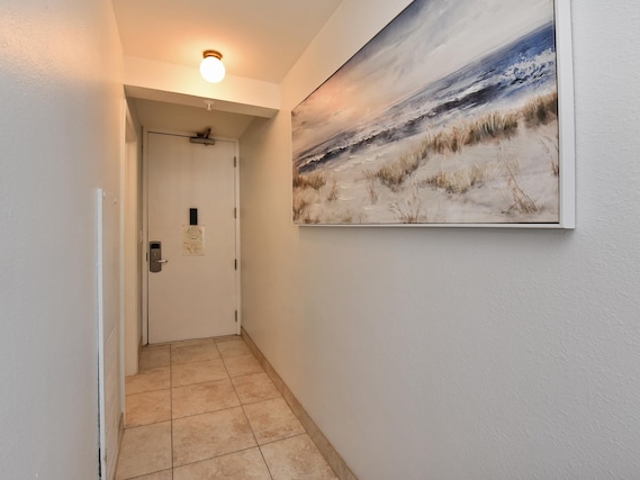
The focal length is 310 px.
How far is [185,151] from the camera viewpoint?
3.45 m

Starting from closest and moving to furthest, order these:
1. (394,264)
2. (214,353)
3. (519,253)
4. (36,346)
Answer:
(36,346) → (519,253) → (394,264) → (214,353)

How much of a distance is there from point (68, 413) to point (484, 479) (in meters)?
1.19

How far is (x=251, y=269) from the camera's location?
327 centimetres

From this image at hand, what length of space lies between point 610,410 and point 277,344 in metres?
2.17

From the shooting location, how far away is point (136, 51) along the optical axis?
1886 millimetres

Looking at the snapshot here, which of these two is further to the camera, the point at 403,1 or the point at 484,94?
the point at 403,1

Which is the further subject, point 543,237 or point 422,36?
point 422,36

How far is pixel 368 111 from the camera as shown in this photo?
132 centimetres

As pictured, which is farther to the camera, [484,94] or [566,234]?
[484,94]

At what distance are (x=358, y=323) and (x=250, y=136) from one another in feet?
7.88

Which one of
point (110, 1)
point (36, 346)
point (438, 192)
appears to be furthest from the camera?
point (110, 1)

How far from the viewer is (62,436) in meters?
0.80

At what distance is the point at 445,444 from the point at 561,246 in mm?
735

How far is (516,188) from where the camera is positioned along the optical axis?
79 centimetres

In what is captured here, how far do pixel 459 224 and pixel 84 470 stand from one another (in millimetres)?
1433

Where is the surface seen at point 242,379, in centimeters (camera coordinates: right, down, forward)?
(-67, 119, 267)

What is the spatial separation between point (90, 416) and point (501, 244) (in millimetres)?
1483

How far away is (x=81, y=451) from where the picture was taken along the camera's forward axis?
3.21 feet

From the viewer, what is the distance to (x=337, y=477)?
1641 mm

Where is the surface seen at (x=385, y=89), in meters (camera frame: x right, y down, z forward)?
(0.25, -0.58, 1.22)

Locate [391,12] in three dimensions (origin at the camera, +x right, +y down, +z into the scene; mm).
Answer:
(273, -871, 1217)

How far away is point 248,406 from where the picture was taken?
7.45ft
